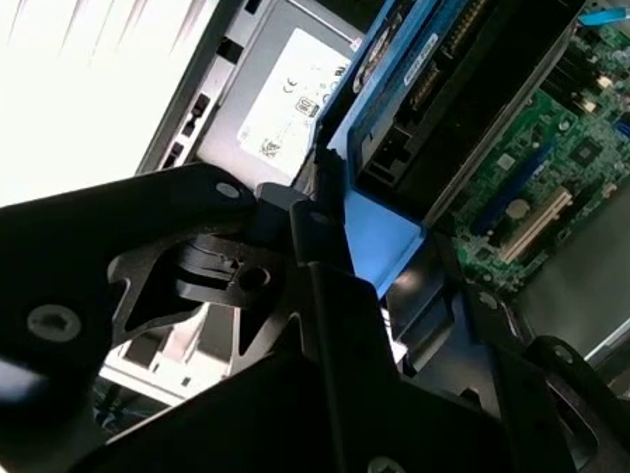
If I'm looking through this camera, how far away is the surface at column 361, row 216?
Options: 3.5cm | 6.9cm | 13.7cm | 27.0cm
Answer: 13.7cm
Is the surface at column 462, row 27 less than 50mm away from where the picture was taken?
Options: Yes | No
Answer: No
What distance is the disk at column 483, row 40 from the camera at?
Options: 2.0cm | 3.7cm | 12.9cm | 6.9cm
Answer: 12.9cm
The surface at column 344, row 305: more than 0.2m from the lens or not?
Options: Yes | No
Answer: No
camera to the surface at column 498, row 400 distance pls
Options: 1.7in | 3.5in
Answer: 3.5in
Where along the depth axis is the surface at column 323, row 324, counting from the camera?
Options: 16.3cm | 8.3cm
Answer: 8.3cm
